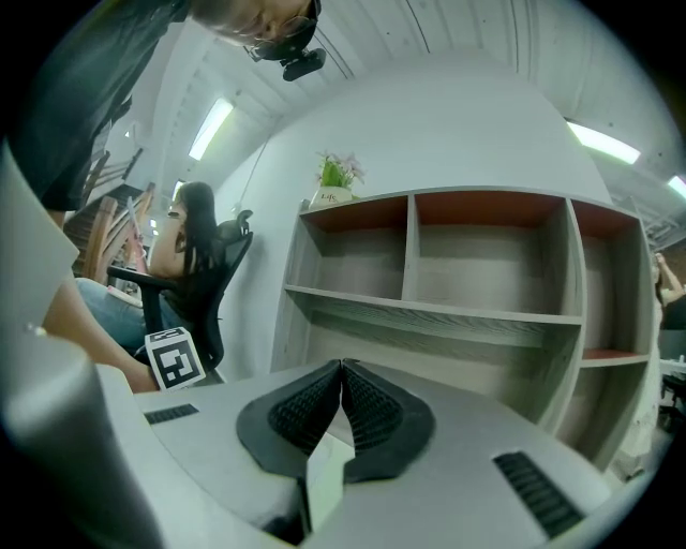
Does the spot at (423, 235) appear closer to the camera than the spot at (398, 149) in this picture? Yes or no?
yes
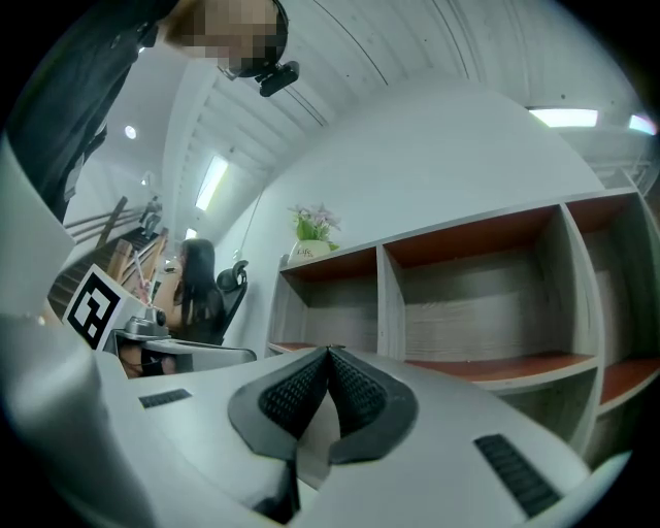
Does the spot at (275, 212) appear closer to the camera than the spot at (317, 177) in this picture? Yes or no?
no
